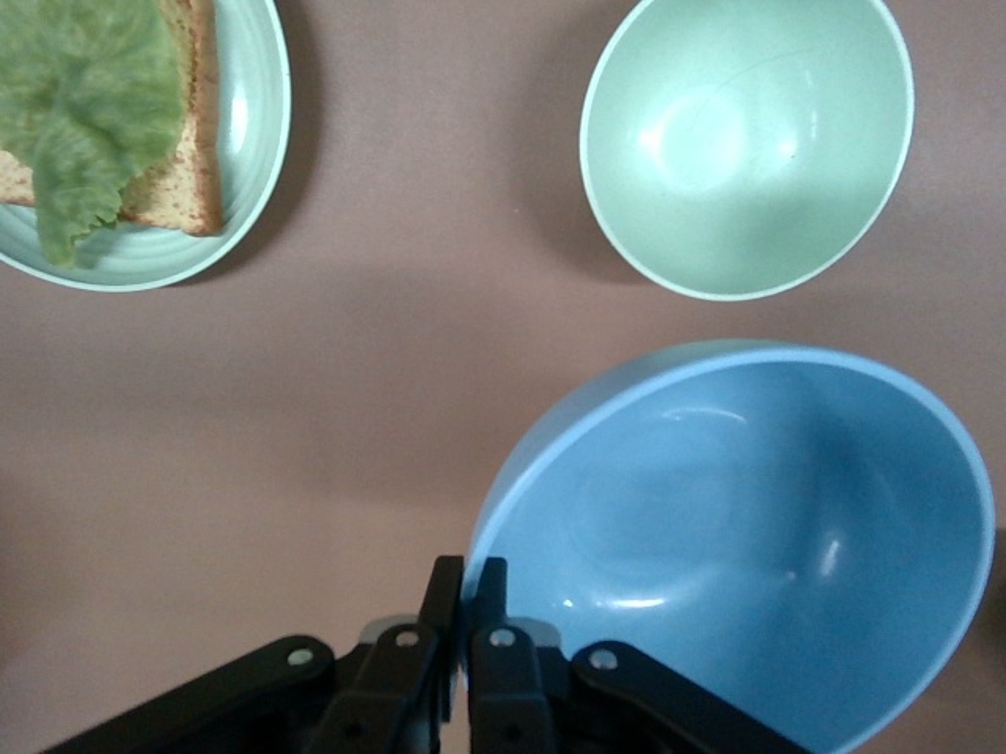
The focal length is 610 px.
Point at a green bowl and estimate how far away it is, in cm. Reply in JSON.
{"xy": [745, 126], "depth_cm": 29.1}
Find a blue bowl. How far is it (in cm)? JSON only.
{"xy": [766, 514], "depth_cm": 18.7}
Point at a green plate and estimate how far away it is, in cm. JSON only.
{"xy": [131, 258], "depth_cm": 31.4}
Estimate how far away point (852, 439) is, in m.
0.163
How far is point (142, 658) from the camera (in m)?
0.415
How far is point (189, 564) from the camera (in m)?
0.388
